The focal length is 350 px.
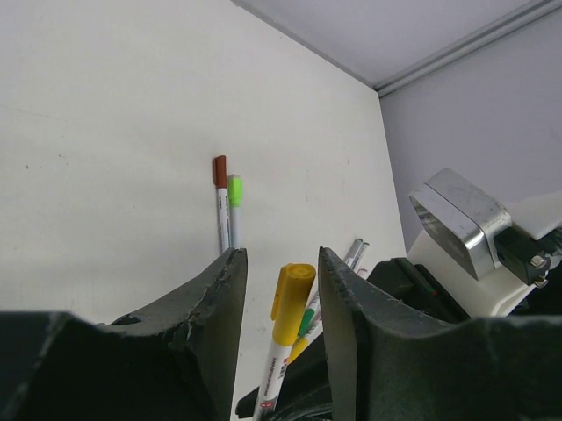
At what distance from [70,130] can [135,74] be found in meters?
0.101

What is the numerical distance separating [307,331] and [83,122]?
34.9 cm

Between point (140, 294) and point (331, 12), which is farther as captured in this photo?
point (331, 12)

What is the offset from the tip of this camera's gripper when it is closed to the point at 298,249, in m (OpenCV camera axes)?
(0.023, 0.032, 0.332)

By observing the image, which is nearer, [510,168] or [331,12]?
[331,12]

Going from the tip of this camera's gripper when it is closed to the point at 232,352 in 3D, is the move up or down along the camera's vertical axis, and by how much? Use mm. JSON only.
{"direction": "down", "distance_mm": 27}

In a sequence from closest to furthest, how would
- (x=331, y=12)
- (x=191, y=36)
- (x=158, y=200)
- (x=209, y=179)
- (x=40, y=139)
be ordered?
(x=40, y=139) < (x=158, y=200) < (x=209, y=179) < (x=191, y=36) < (x=331, y=12)

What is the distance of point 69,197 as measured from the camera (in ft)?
0.970

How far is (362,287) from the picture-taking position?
0.097 metres

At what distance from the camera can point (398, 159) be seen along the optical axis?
76.3 centimetres

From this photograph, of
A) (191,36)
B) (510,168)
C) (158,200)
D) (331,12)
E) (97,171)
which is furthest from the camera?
(510,168)

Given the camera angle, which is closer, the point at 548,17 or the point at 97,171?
the point at 97,171

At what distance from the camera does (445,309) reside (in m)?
0.170

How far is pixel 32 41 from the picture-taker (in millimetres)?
304

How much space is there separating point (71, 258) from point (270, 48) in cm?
42.4

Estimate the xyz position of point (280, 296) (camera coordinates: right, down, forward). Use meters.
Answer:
(0.000, 0.034, 0.142)

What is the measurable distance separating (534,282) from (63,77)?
0.387 m

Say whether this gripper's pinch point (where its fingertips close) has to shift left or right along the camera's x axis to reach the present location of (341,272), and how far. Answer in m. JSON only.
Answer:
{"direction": "right", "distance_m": 0.019}

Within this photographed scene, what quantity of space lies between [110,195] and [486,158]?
2.133 ft

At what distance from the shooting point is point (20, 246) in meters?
0.264

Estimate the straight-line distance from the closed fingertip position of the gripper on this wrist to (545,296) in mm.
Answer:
152

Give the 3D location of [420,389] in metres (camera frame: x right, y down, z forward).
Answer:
(0.019, 0.024, 0.046)

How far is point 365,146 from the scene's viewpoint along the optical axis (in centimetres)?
68.6

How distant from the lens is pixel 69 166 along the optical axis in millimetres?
301

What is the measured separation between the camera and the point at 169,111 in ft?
1.269

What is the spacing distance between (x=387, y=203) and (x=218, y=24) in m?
0.444

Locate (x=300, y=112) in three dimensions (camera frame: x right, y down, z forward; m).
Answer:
(0.031, -0.165, 0.560)
